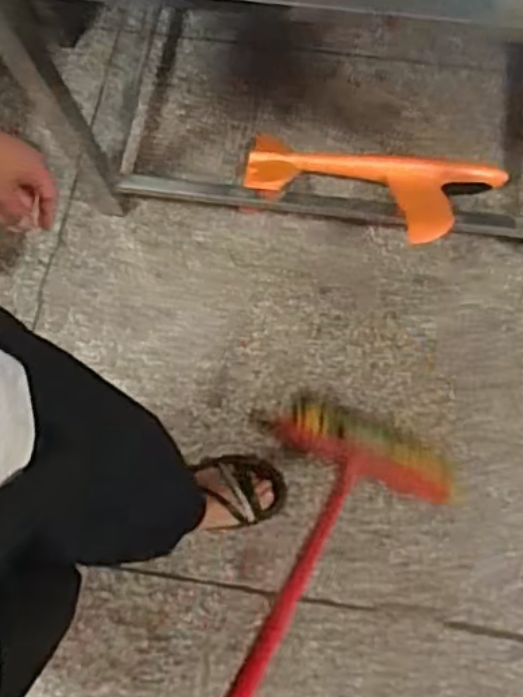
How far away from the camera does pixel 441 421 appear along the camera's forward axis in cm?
121.3

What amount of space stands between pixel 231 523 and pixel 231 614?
0.408 ft

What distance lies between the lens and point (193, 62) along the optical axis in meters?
1.41

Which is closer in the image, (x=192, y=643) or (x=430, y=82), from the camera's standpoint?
(x=192, y=643)

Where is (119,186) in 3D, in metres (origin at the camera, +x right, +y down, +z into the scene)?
(-0.233, -0.270, 1.216)

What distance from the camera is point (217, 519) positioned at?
1.15 meters

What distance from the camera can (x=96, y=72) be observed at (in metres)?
1.37

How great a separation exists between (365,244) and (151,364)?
40.9cm

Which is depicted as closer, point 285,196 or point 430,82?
point 285,196

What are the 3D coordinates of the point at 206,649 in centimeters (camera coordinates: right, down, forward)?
(-7.4, 40.6, 117.8)

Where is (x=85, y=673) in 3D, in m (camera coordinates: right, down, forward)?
(-0.242, 0.435, 1.179)

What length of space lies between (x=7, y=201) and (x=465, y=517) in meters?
0.87

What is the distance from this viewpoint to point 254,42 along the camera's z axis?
4.468 ft

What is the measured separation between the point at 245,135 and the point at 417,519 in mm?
708

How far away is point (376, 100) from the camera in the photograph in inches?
53.39

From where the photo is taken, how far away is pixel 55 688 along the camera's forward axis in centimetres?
117.4

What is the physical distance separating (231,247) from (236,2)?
67.6 cm

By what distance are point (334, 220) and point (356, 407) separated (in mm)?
310

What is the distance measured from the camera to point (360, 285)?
1269 mm

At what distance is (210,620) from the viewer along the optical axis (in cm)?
118.5

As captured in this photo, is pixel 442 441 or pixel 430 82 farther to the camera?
pixel 430 82
